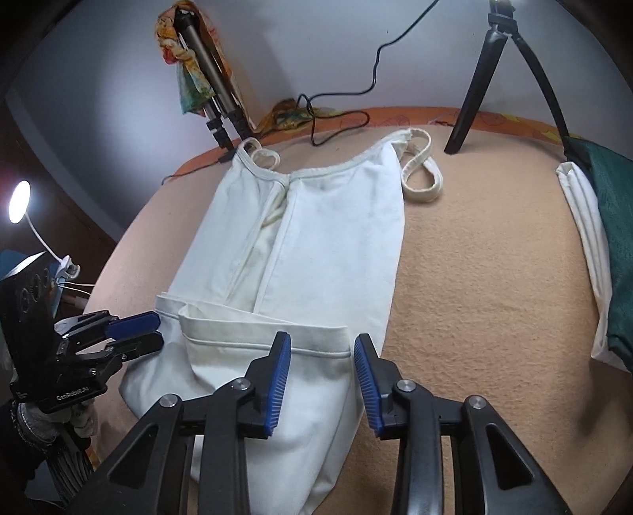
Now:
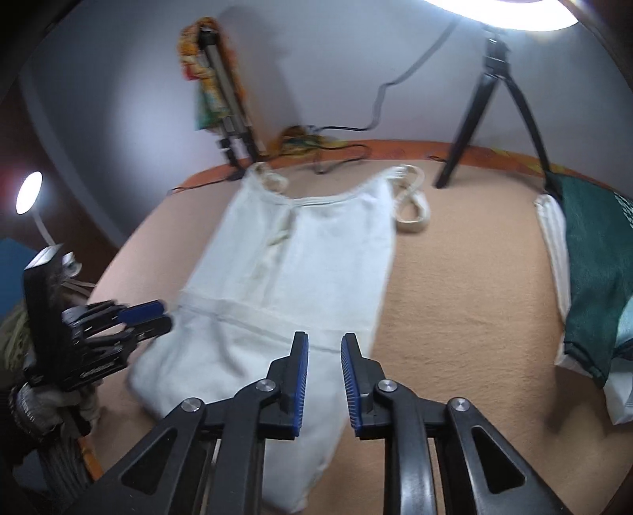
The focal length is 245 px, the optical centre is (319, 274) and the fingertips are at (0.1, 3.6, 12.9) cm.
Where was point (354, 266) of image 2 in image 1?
[360, 244]
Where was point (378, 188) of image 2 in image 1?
[383, 154]
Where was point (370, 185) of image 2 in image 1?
[373, 151]
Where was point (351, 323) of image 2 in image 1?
[360, 312]
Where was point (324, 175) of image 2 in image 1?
[320, 147]
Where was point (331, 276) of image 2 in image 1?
[333, 257]
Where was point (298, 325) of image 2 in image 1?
[297, 318]
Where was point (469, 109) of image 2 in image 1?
[480, 69]
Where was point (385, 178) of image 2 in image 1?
[390, 143]
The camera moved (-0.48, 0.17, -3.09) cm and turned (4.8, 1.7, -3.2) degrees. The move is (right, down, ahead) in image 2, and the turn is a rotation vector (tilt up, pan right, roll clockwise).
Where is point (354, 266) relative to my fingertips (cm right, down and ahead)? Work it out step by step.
Same point in image 1: (360, 244)
Lens distortion: small
Corrected for the turn = (360, 244) rotated by (-4.8, -1.7, 3.2) degrees = (353, 267)
Parallax in x = 353 - 354 = -1 px, too small to triangulate
Estimated depth ≈ 19.8 cm
Right of the camera = (x - centre x) · depth / focal length = (354 - 319) · 19.8 / 245 = 2.8 cm
Down from the camera = (y - centre y) · depth / focal length = (266 - 274) · 19.8 / 245 = -0.6 cm
From the fingertips = (right, down, depth) - fingertips = (2.8, -0.6, 19.8) - (0.1, 3.6, 12.9) = (2.7, -4.2, 6.9) cm
Between the fingers? no
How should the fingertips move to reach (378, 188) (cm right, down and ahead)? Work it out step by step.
Same point in image 1: (383, 154)
Lens distortion: too large to triangulate
Estimated depth ≈ 22.7 cm
Right of the camera ≈ 5.9 cm
Down from the camera ≈ -8.5 cm
From the fingertips = (right, down, depth) - fingertips = (5.9, -8.5, 22.7) - (0.1, 3.6, 12.9) = (5.8, -12.1, 9.8) cm
Between the fingers? no
